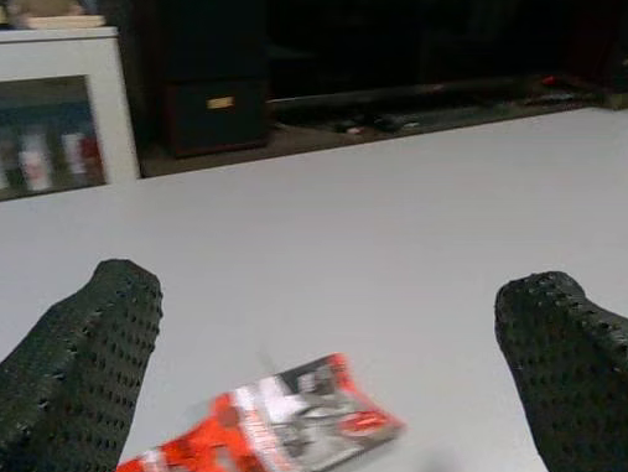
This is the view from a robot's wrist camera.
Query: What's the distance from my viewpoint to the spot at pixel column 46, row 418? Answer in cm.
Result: Approximately 5.9 cm.
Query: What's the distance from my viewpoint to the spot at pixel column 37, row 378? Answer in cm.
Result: Approximately 6.2 cm.
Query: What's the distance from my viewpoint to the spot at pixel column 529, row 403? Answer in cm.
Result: Approximately 9.5 cm.
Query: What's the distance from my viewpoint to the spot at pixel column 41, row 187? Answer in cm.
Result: Approximately 98.3 cm.
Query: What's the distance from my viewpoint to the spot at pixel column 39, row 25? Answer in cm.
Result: Approximately 88.5 cm.
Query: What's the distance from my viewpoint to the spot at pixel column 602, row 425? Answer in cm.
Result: Approximately 7.4 cm.
